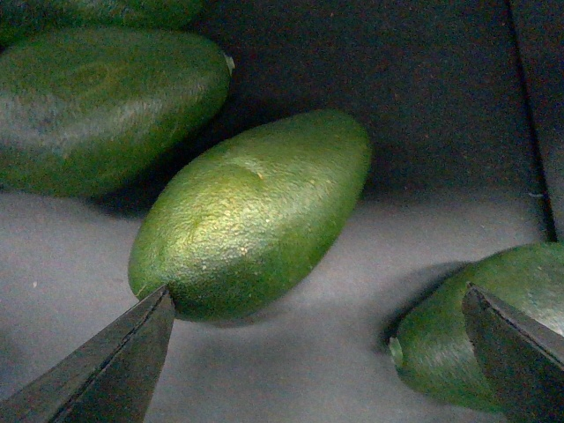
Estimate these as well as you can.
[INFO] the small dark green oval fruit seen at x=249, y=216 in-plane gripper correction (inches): 0.7 to the left; 0.8 up
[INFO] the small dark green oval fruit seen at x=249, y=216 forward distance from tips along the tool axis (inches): 0.4
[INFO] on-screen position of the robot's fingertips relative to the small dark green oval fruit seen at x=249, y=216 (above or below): below
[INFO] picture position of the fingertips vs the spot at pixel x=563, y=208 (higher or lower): lower
